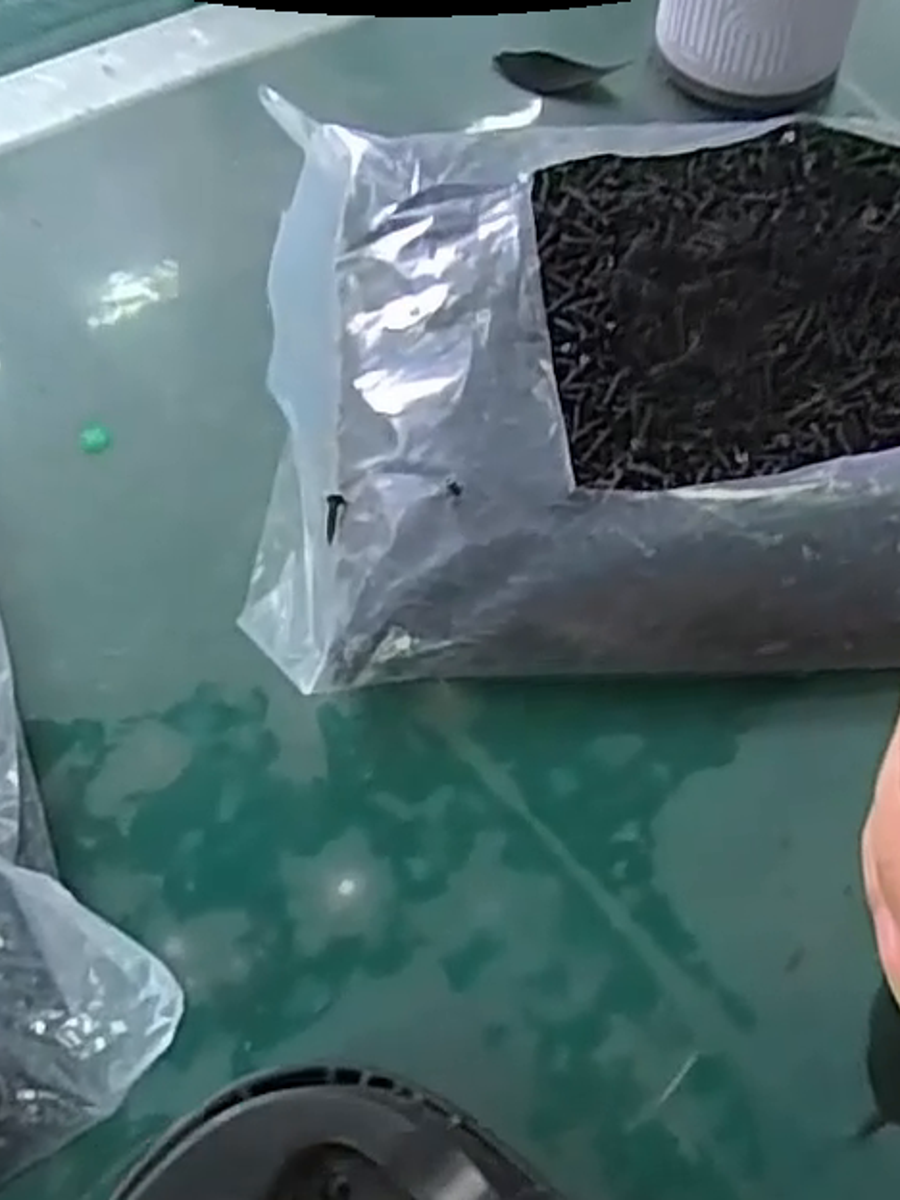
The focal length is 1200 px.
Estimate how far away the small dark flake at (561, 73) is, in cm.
46.0
